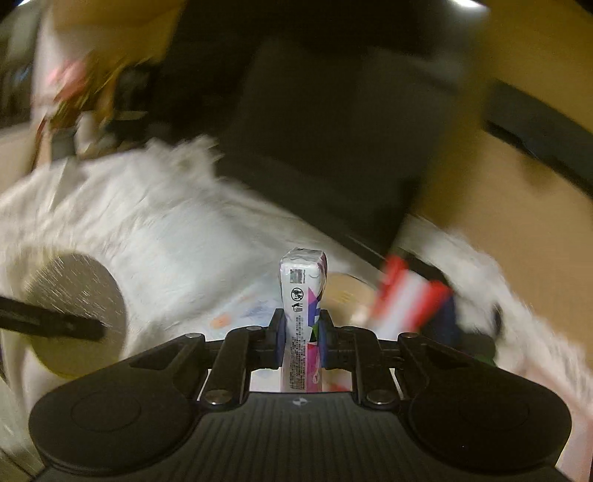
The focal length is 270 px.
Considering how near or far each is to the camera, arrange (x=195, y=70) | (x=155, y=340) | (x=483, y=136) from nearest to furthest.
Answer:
(x=155, y=340) < (x=483, y=136) < (x=195, y=70)

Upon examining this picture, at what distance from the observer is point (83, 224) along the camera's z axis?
1.153ft

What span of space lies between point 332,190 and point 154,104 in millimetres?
538

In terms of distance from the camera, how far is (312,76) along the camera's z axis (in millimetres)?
323

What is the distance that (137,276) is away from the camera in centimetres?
30.6

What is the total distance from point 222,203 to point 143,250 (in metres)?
0.164

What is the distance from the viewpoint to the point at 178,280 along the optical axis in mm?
306

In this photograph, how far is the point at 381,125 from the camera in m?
0.288

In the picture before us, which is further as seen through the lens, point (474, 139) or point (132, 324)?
point (474, 139)

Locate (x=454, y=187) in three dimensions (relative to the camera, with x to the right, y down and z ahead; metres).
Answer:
(0.234, -0.103, 0.361)

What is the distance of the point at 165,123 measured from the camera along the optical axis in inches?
20.81

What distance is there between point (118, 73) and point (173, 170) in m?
0.436

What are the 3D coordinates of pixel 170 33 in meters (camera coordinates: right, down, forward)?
(-0.347, -0.601, 0.508)

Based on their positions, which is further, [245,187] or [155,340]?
[245,187]

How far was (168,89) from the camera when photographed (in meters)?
0.507

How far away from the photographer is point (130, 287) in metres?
0.294

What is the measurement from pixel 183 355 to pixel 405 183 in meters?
0.283

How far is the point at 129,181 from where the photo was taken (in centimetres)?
42.5

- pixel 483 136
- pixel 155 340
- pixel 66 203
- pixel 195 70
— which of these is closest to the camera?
pixel 155 340

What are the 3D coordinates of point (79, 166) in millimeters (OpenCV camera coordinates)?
(-467, -190, 432)

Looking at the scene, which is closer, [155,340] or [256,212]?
[155,340]

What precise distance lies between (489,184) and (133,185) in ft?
1.888

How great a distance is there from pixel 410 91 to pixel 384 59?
0.056 metres
